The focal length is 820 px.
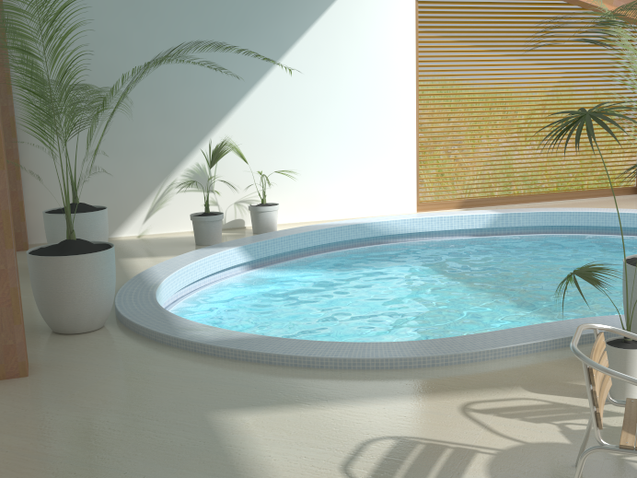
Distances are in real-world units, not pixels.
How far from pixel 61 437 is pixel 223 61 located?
23.8 ft

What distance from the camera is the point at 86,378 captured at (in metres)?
5.34

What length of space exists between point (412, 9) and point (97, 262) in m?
6.98

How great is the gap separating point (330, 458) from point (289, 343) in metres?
1.71

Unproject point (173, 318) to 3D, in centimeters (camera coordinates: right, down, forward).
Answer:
(-114, 62, 644)

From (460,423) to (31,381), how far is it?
279cm

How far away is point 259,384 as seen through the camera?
5.11 meters

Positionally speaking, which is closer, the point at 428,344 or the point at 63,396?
the point at 63,396

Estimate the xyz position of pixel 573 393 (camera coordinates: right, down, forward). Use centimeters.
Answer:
(151, 92, 478)

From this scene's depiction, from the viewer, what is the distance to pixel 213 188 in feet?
36.1

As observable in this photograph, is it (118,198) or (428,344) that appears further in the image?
(118,198)

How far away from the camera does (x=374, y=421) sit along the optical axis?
14.7 feet

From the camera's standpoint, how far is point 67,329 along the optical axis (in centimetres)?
631

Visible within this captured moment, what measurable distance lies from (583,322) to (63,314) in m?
3.90

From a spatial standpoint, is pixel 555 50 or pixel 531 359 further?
pixel 555 50

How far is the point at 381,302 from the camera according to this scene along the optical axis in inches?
317

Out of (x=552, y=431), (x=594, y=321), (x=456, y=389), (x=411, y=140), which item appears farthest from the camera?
(x=411, y=140)

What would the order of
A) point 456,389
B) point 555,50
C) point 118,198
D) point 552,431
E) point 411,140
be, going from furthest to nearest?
1. point 555,50
2. point 411,140
3. point 118,198
4. point 456,389
5. point 552,431

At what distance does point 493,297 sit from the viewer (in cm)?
809

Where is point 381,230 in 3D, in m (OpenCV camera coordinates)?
(0.86, -0.11, 11.05)

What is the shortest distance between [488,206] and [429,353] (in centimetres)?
742

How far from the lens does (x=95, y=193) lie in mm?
10527

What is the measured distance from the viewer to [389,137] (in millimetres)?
11734
